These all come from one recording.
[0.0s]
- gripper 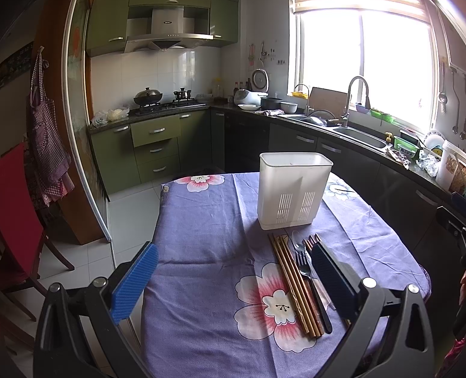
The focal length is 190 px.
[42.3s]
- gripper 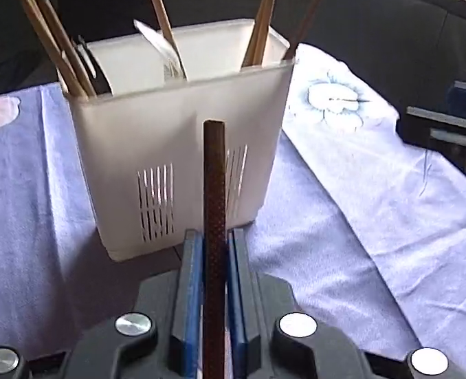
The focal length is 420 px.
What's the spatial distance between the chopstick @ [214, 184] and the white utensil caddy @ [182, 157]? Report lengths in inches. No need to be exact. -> 6
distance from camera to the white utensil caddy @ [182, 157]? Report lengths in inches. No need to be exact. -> 10
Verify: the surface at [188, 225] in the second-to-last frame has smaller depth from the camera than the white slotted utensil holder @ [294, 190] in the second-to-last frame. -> Nope.
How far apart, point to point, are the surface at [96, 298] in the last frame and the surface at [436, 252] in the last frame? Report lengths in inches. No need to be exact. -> 11
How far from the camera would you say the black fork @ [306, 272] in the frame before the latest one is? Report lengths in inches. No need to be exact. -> 12
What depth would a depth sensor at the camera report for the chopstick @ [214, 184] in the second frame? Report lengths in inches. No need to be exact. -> 5
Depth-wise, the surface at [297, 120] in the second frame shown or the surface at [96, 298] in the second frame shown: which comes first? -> surface at [96, 298] in the second frame shown
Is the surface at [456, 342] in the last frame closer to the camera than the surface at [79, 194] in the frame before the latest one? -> Yep.
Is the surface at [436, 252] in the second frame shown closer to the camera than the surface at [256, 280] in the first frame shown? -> Nope.
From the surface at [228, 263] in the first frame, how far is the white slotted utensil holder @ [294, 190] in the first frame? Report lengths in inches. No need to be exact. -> 7
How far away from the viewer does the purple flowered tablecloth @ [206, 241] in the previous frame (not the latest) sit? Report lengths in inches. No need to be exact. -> 14
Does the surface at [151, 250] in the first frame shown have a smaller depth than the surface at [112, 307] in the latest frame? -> Yep.
